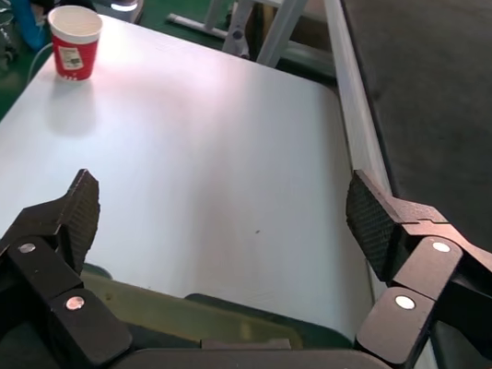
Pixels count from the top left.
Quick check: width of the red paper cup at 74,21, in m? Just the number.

0.075

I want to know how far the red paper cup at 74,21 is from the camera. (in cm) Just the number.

68.0

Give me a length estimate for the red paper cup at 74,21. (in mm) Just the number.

127

